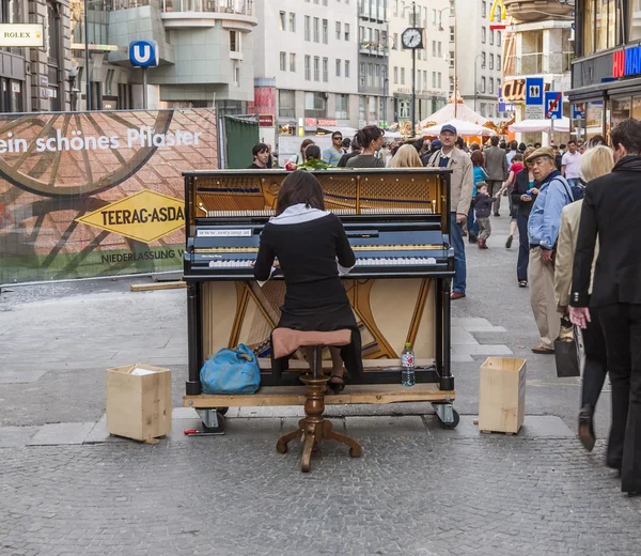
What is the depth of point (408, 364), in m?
8.016
